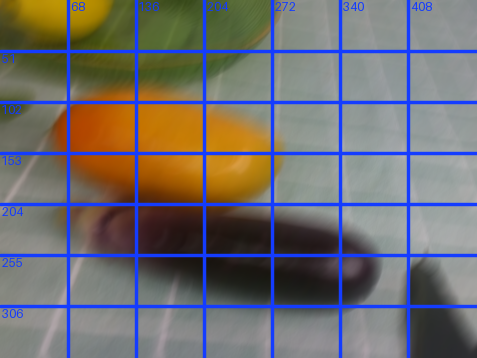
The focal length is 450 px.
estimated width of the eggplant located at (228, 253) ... 1.5 inches
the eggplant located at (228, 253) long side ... 5.3 inches
